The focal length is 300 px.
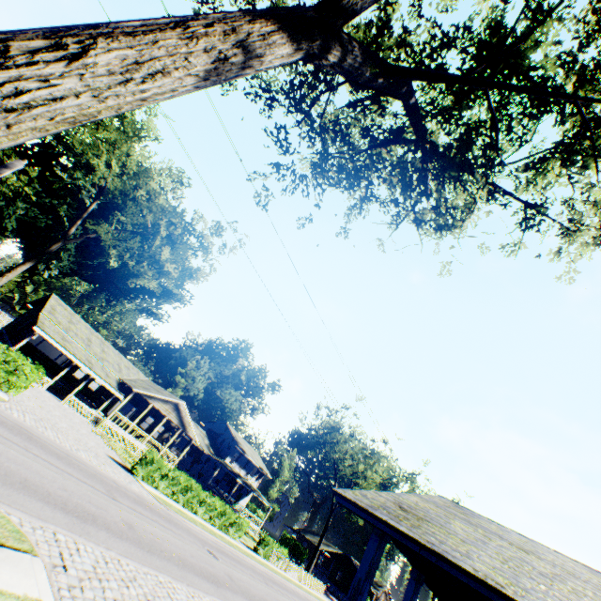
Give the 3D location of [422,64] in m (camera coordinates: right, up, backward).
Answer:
(2.91, 5.65, -7.18)

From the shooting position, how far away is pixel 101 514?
11.9 meters

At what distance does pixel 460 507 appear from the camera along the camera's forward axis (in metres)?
8.24

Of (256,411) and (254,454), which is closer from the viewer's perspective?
(254,454)

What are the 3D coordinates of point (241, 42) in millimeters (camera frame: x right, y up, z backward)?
(-475, 2088, -2434)

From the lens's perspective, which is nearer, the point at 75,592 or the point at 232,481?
the point at 75,592

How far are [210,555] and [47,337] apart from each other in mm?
21565

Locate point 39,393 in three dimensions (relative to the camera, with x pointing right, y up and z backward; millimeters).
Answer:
(-20514, -7356, -23656)

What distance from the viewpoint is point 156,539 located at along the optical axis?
13781mm

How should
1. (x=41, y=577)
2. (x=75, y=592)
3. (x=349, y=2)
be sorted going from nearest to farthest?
(x=349, y=2) → (x=41, y=577) → (x=75, y=592)

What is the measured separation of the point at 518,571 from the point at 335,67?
24.1 ft

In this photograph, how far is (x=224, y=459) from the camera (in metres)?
48.8

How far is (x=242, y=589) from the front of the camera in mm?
16750

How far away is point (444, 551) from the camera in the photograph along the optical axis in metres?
3.91

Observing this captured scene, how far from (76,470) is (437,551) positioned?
1674cm

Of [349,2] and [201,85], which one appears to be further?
[349,2]

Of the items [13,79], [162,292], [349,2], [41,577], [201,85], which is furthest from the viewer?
[162,292]

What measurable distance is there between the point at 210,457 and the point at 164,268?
32485 mm

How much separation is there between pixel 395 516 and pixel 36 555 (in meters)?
8.25

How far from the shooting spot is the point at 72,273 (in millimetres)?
59656

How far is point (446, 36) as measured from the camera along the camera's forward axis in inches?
269

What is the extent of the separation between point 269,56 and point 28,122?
2.04 metres

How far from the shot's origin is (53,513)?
9.26m
